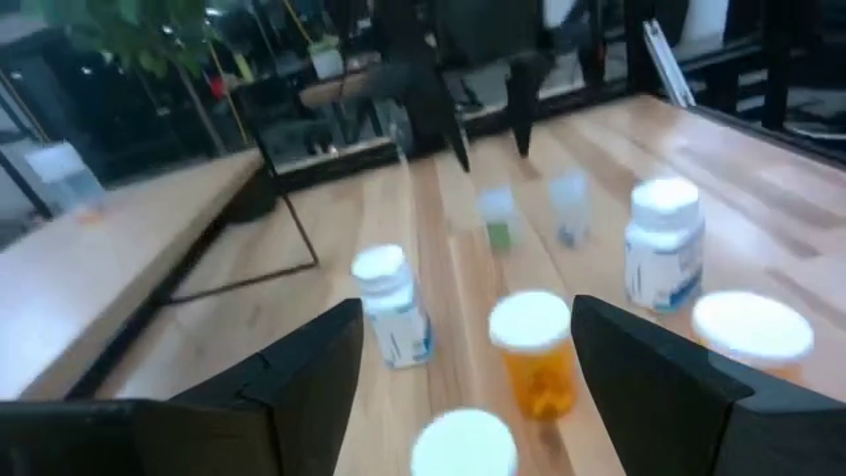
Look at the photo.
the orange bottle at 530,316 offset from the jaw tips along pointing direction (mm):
111
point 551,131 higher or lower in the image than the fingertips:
higher
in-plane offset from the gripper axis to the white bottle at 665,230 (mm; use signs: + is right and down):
(139, 29)
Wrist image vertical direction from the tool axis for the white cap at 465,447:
down
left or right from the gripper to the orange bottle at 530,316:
right
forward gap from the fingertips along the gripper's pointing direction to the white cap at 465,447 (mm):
42
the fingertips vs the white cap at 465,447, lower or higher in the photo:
higher
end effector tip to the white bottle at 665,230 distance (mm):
213
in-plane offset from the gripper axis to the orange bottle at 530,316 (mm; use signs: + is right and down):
(46, 63)
